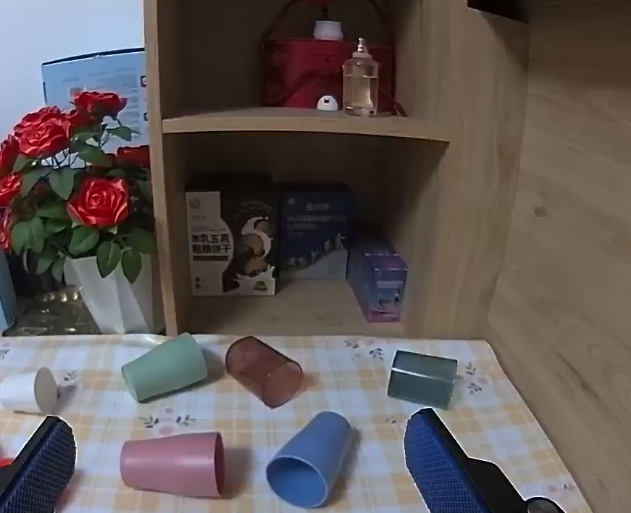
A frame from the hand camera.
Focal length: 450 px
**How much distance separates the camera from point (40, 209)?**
approx. 20.3 in

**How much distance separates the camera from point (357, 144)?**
approx. 37.7 in

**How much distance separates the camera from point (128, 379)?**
approx. 21.0 in

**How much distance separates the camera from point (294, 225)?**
approx. 36.5 in

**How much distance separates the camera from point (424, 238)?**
approx. 29.1 in

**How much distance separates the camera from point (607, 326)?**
approx. 17.9 in

